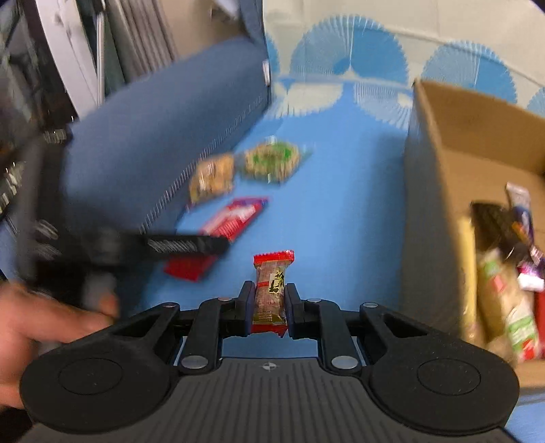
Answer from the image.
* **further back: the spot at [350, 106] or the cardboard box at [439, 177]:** spot at [350, 106]
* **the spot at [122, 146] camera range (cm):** 23.4
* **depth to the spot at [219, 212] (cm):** 30.9
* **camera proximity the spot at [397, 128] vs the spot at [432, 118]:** spot at [432, 118]
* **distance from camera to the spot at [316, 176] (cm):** 34.1
